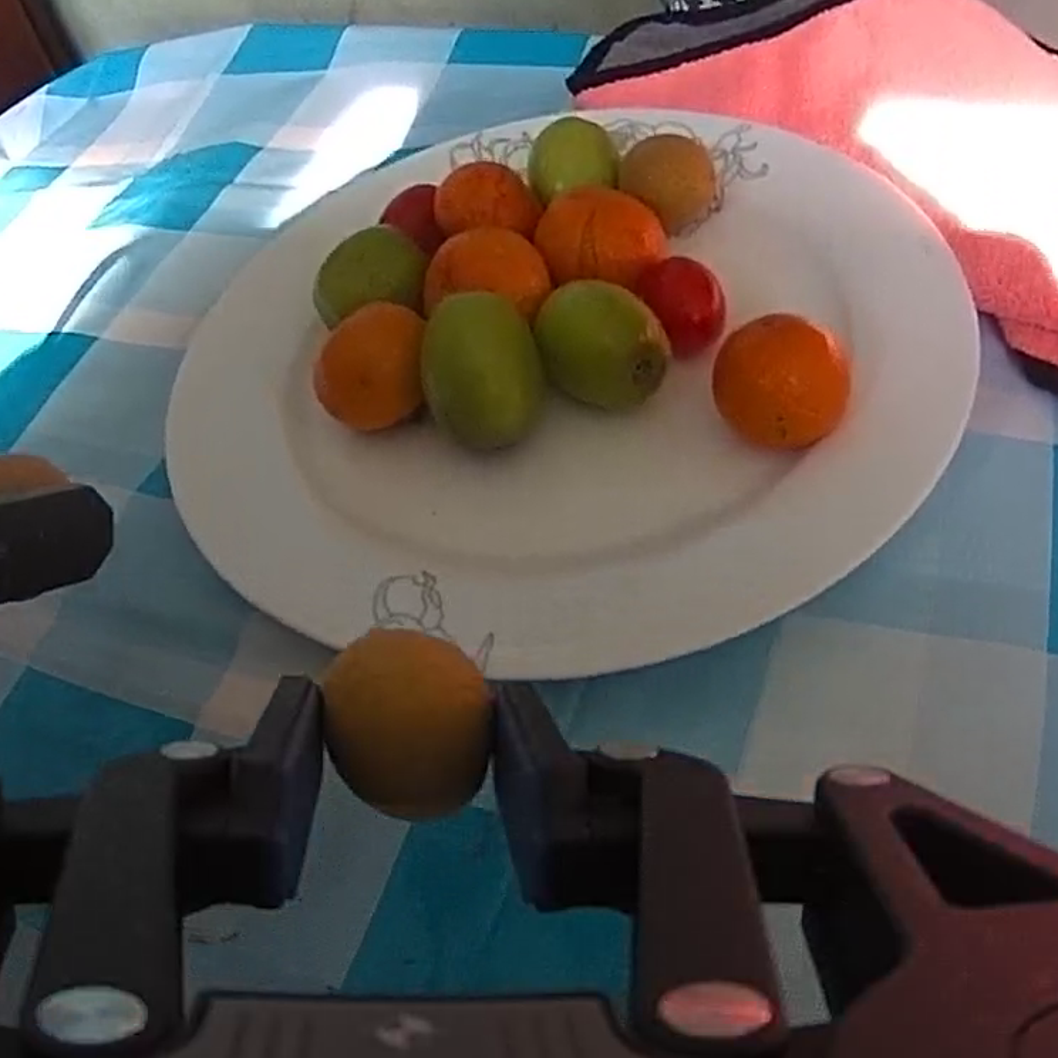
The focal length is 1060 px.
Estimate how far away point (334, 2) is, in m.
0.453
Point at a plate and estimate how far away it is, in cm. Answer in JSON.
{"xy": [915, 479], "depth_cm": 19.8}
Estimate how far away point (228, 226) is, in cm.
37.0
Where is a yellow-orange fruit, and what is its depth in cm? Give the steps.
Location: (410, 738)
Edges: (399, 629), (421, 820)
Apparent span = sqrt((421 - 399)^2 + (820 - 629)^2) = 192 px
Real span: about 2.6 cm
Depth = focal length * real span / apparent span = 1060 * 2.6 / 192 = 14.4 cm
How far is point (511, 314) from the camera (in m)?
0.238
